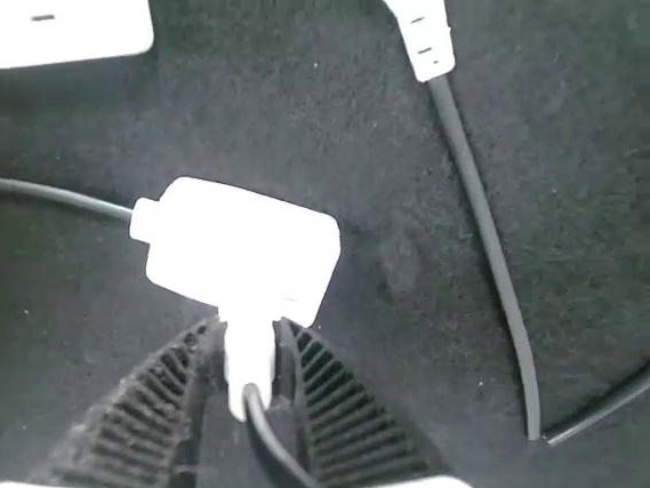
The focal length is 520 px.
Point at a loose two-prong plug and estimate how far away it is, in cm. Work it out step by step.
Position in the image: (422, 34)
Opposite edges: (403, 42), (447, 23)
Apparent size = sqrt((447 - 403)**2 + (42 - 23)**2) = 48 px
True size ~ 1.1 cm
Depth = focal length * true size / apparent size = 520 * 1.1 / 48 = 11.9 cm
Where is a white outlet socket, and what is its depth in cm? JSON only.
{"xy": [240, 253], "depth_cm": 13.1}
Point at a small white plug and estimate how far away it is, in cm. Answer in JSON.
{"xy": [251, 364], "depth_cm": 11.8}
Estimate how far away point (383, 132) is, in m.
0.14
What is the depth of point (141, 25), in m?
0.12
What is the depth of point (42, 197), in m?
0.15
